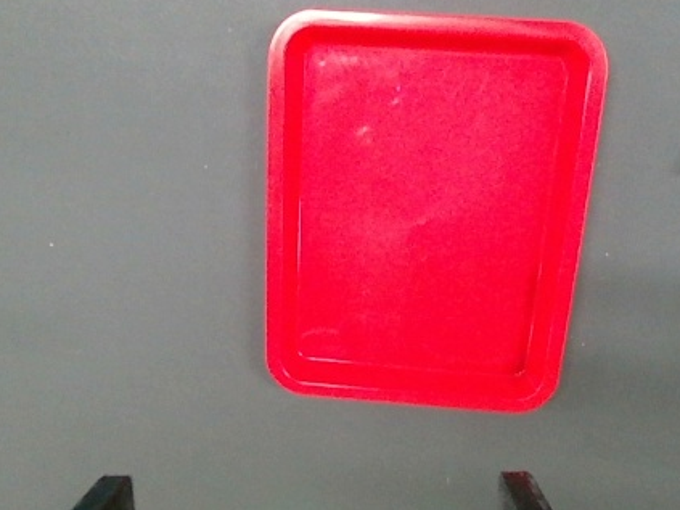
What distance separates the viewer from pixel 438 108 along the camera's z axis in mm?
524

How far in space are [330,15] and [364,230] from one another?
0.180 meters

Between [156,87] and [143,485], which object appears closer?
[156,87]

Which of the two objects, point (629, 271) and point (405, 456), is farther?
point (405, 456)

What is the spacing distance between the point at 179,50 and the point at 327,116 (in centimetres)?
13.7

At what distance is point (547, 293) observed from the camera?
54.4 centimetres

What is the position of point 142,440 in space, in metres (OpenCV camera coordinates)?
(-0.203, 0.190, 0.639)

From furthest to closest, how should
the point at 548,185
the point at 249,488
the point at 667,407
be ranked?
the point at 249,488 → the point at 667,407 → the point at 548,185

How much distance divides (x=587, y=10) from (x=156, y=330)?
18.65 inches

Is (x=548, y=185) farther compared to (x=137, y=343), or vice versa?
(x=137, y=343)

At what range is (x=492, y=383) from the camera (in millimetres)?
571

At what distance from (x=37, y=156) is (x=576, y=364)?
530 millimetres

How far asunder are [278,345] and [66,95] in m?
0.290

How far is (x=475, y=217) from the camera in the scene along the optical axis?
0.543 m

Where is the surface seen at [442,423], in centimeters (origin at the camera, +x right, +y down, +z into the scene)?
(10.0, 16.4, 59.7)

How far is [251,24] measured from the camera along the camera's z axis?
527 mm

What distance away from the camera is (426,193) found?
1.781 feet

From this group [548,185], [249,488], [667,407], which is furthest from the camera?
[249,488]

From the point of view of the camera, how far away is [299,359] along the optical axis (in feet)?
1.930

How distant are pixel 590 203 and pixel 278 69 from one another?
11.26 inches

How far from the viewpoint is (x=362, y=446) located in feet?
2.011

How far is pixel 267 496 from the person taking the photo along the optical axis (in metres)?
0.639

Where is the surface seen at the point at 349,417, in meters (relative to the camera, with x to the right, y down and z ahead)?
(0.010, 0.160, 0.607)
